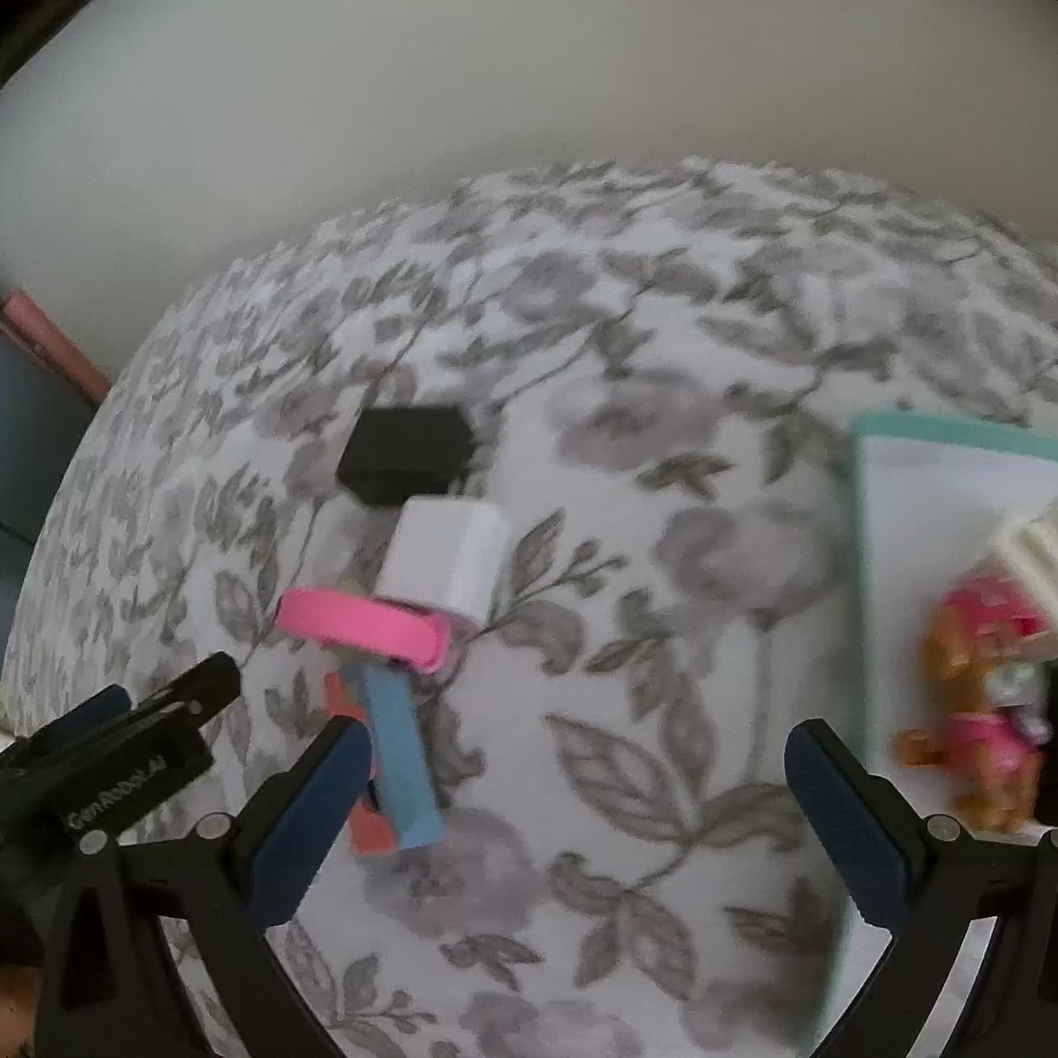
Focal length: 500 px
Question: Determine the physical width of the white block at [448, 562]. Use mm.
Answer: It measures about 44 millimeters.

Question: What distance separates the white block at [448, 562] from the camera, in mm?
Answer: 170 millimeters or so.

Question: Give me the depth of the black box at [407, 456]. Use mm.
Answer: 194 millimeters.

Question: How far is it from the toy dog at [979, 717] over to the white block at [448, 562], in mm?
Answer: roughly 181 millimeters

